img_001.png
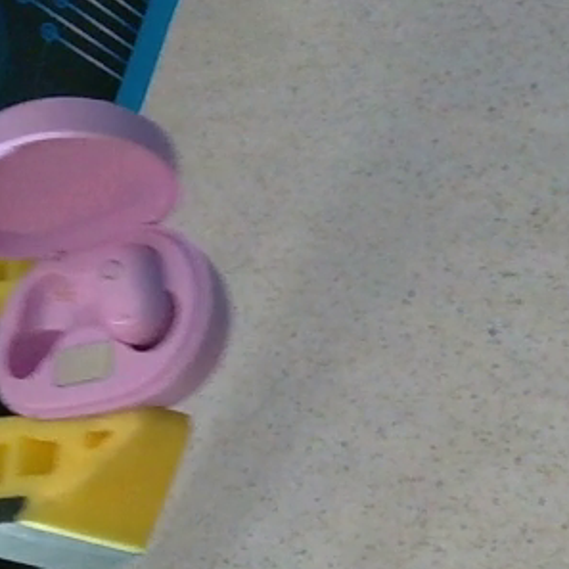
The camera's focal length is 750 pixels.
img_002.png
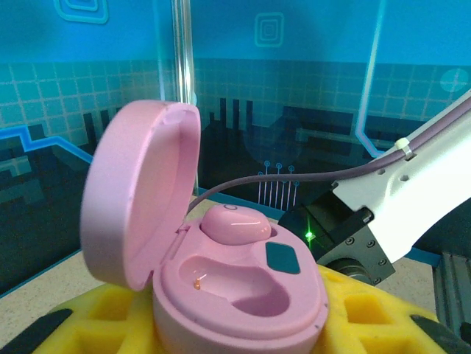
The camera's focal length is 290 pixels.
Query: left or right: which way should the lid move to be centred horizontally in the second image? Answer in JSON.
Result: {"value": "right"}
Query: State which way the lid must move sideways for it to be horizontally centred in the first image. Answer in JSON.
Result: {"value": "right"}
